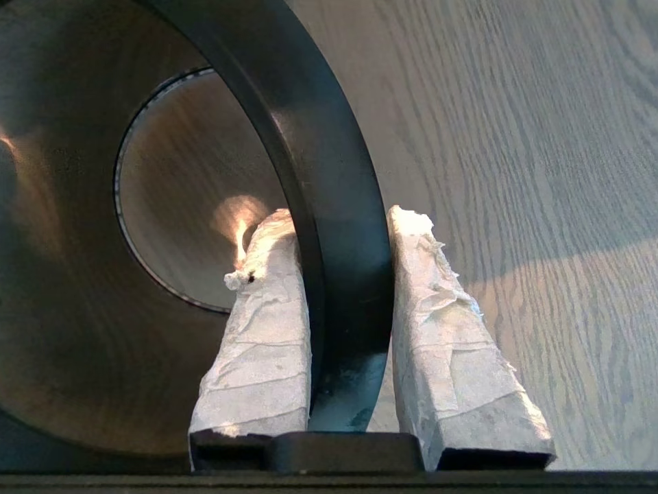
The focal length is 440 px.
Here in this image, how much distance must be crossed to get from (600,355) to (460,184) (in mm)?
275

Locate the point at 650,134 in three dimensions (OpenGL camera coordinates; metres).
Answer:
(0.334, 0.118, -0.477)

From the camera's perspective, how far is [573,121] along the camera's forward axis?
1.534ft

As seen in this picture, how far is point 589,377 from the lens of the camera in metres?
0.546

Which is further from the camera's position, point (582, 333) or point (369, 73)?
point (582, 333)

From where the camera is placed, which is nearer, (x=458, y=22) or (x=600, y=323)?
(x=458, y=22)

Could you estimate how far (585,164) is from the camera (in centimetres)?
48.0

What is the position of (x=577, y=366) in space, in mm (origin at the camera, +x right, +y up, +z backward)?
(295, -142, -542)

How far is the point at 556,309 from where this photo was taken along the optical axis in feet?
1.708

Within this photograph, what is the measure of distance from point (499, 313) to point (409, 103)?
25.6cm

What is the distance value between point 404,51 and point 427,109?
60 mm

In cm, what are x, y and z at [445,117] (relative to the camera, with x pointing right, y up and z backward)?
(11.7, 13.1, -45.6)

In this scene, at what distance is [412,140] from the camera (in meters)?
0.460

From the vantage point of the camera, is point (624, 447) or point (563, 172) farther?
point (624, 447)

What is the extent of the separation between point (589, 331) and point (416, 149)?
0.983 feet

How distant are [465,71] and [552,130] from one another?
111 mm

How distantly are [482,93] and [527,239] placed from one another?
0.541 ft

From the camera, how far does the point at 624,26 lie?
0.448 m

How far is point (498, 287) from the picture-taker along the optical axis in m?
0.508

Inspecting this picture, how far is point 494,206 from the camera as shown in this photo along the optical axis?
1.588ft

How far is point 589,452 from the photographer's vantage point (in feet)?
1.885
